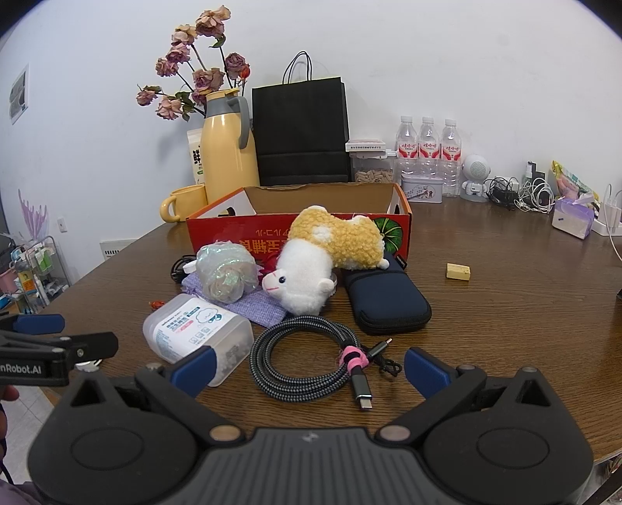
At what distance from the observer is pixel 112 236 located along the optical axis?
1.148 metres

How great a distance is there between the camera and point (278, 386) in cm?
20.3

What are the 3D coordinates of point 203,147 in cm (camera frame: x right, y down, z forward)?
(-26.0, -31.9, 61.1)

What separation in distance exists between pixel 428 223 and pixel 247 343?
1.446 feet

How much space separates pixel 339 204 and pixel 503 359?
45.6 cm

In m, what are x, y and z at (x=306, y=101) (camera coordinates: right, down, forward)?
(-0.013, -0.459, 0.644)

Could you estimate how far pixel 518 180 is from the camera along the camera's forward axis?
689mm

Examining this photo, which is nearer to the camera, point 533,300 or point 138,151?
point 533,300

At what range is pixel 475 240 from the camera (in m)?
0.448

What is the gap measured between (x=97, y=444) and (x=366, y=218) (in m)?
0.302

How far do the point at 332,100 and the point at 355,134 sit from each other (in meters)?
0.157

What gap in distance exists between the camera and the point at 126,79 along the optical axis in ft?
2.498

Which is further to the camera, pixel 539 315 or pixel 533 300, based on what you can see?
pixel 533 300

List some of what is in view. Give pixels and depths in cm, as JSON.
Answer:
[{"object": "navy zip case", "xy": [385, 299], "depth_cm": 26.9}]

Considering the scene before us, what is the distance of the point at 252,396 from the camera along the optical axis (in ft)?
0.687

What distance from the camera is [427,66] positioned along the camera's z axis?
1.978 feet

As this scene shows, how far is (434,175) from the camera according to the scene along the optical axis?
2.331 feet
